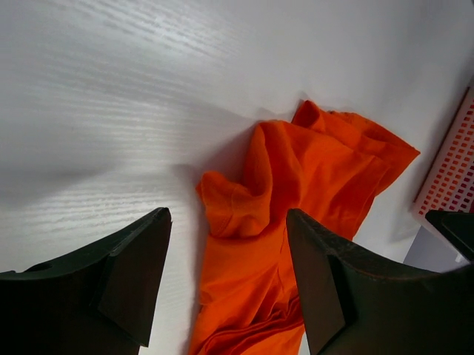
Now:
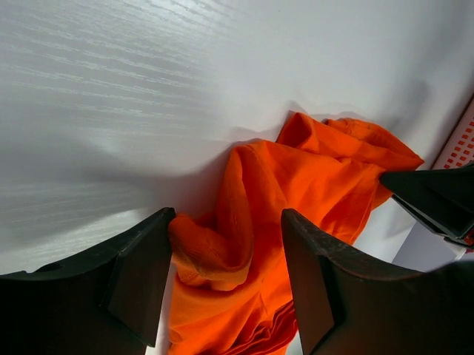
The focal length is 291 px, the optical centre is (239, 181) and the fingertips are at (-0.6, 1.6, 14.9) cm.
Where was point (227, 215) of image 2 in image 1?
[252, 177]
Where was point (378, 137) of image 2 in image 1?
[376, 133]
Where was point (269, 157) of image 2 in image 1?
[287, 136]
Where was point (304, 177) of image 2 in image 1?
[315, 155]
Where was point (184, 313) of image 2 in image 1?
[215, 267]
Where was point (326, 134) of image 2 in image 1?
[331, 122]
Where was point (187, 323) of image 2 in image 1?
[217, 282]
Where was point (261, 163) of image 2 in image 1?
[280, 136]
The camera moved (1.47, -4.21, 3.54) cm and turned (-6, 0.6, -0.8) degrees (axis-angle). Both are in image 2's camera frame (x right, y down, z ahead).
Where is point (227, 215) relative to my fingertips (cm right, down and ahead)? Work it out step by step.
In image 1: (252, 177)
Lens distortion: small
Without the rotation = (252, 177) rotated by (6, -0.6, 0.8) degrees = (249, 147)
Disparity in y = 147 - 215 = -68 px
Pixels from centre = 147 - 181 = -34 px
Depth = (focal length * move down - pixels from centre * move ahead) / disparity = (291 * (-4.21) - (-34) * 3.54) / (-68) = (-1225.11 - (-120.36)) / (-68) = -1104.75 / (-68) = 16.2 cm
Right of the camera = (x - centre x) * depth / focal length = (227 - 239) * 16.2 / 291 = -0.7 cm
Down from the camera = (y - centre y) * depth / focal length = (215 - 181) * 16.2 / 291 = 1.9 cm
From the fingertips = (right, down, depth) - fingertips = (-0.7, 1.9, 16.2) - (-0.6, 1.6, 14.9) = (-0.1, 0.3, 1.3) cm
If I closed now, would that point be between the fingertips? maybe
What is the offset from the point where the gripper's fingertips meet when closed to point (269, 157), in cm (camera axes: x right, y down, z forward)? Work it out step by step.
In image 1: (287, 136)
Lens distortion: small
Without the rotation = (287, 136) rotated by (6, -0.6, 0.8) degrees = (286, 105)
Disparity in y = 105 - 157 = -52 px
Pixels from centre = 105 - 181 = -76 px
Depth = (focal length * move down - pixels from centre * move ahead) / disparity = (291 * (-4.21) - (-76) * 3.54) / (-52) = (-1225.11 - (-269.04)) / (-52) = -956.07 / (-52) = 18.4 cm
Right of the camera = (x - centre x) * depth / focal length = (269 - 239) * 18.4 / 291 = 1.9 cm
Down from the camera = (y - centre y) * depth / focal length = (157 - 181) * 18.4 / 291 = -1.5 cm
From the fingertips = (right, down, depth) - fingertips = (1.9, -1.5, 18.4) - (-0.6, 1.6, 14.9) = (2.5, -3.1, 3.5) cm
If I closed now, would that point be between the fingertips? no
